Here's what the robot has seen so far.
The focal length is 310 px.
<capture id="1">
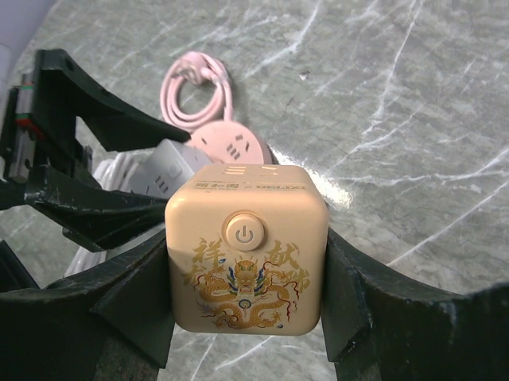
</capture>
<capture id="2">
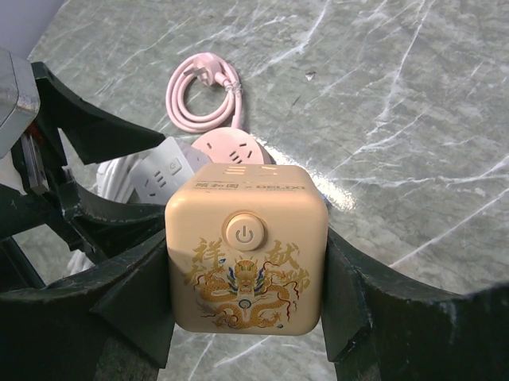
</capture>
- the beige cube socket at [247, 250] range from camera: 10cm
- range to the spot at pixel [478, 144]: 28cm
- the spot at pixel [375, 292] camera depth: 7cm
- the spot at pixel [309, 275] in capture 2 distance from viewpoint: 11cm
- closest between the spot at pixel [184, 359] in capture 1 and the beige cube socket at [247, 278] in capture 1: the beige cube socket at [247, 278] in capture 1
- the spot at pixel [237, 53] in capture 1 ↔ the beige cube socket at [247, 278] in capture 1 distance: 34cm
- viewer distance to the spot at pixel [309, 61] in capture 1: 35cm
